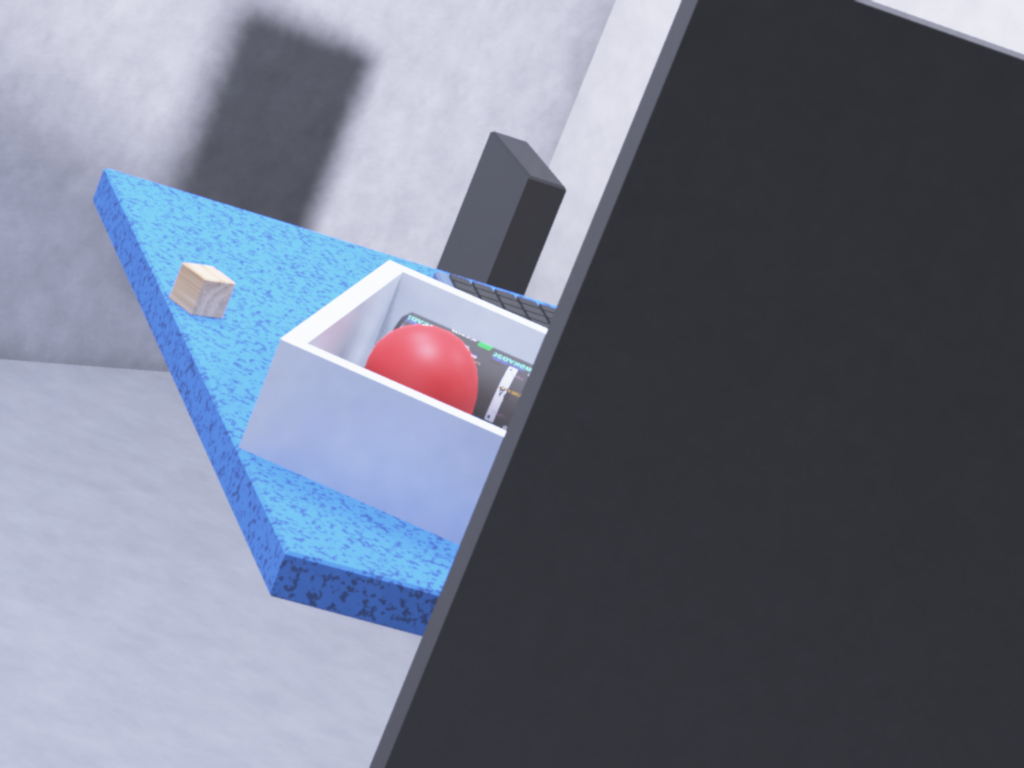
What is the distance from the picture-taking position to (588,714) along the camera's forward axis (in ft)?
5.974

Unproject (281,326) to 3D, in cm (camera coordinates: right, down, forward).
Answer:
(-16.2, -4.0, 252.0)

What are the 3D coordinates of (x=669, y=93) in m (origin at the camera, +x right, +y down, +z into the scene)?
(0.075, -0.139, 1.711)

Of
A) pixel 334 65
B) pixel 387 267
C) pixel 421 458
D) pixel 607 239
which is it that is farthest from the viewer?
pixel 334 65

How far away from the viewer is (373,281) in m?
2.424

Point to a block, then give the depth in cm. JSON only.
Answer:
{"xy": [202, 290], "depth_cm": 245.5}

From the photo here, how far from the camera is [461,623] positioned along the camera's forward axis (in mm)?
1785

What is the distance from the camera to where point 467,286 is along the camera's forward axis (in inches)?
108.65

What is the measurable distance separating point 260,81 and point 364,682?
3.745 feet

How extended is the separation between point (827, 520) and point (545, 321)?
0.952 meters

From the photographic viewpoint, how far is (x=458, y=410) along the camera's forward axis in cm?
220.8

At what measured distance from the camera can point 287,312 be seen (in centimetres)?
256.0

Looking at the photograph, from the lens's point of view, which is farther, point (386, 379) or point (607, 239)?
point (386, 379)

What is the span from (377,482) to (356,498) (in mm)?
17

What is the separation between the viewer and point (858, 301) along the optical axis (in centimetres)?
177.5

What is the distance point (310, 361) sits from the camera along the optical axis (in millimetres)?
2206

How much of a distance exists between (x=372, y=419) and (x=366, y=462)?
0.028 metres

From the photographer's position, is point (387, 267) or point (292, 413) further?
point (387, 267)
